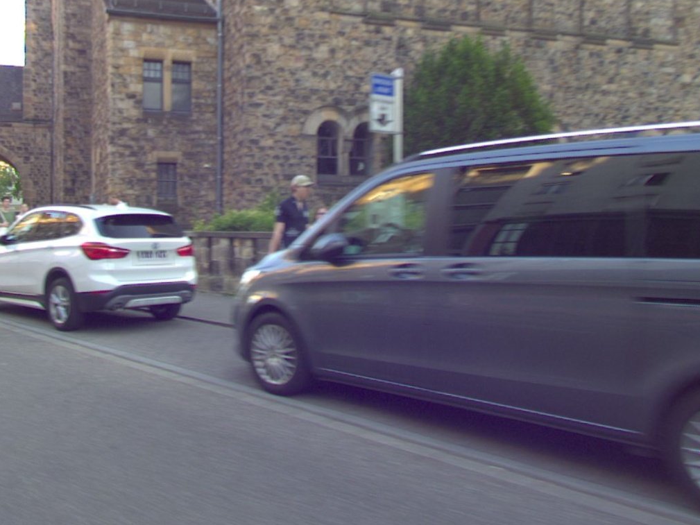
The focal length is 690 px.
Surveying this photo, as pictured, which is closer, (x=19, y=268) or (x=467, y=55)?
(x=19, y=268)

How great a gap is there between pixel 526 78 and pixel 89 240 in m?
12.8

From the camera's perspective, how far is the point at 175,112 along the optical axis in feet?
61.5

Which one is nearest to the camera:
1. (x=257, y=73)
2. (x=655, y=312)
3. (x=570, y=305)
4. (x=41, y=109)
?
(x=655, y=312)

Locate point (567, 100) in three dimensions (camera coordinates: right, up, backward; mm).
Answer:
(6196, 4600, -21172)

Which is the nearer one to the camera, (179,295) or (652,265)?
(652,265)

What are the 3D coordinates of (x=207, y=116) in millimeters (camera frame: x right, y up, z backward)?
(-3988, 3967, -18919)

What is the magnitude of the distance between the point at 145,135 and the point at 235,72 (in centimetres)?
300

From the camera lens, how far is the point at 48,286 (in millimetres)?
8635

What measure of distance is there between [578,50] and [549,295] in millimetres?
19010

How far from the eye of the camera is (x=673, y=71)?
22818mm

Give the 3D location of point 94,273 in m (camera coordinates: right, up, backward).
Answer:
(-3.07, -0.15, -7.97)

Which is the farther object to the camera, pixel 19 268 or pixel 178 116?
pixel 178 116

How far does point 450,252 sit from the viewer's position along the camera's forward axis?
4498 mm

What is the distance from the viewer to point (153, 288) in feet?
27.6

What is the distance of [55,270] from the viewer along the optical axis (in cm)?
845

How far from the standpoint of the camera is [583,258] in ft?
13.1

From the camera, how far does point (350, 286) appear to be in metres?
5.09

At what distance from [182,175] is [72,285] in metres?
10.8

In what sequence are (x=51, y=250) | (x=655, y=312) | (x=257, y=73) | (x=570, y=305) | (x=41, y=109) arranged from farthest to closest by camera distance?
(x=41, y=109) > (x=257, y=73) > (x=51, y=250) > (x=570, y=305) > (x=655, y=312)

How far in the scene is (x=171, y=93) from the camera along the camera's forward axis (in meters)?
18.6

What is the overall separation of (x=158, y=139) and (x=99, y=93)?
3836mm

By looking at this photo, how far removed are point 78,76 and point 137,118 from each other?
717 cm
